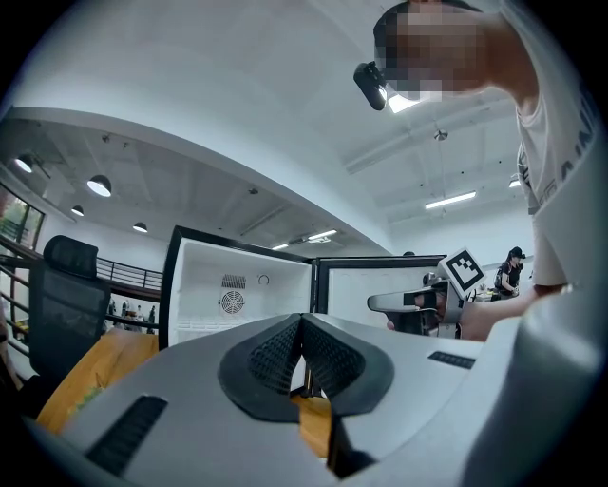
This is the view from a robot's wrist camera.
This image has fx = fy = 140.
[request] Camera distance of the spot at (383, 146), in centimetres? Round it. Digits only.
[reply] 207
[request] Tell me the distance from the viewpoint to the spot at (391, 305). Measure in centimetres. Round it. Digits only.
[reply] 19
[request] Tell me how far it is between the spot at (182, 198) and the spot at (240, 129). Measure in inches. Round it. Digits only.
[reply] 106
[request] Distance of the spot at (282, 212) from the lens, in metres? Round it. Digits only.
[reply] 3.52
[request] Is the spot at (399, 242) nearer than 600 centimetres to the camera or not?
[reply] yes
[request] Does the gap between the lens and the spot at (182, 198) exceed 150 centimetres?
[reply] yes
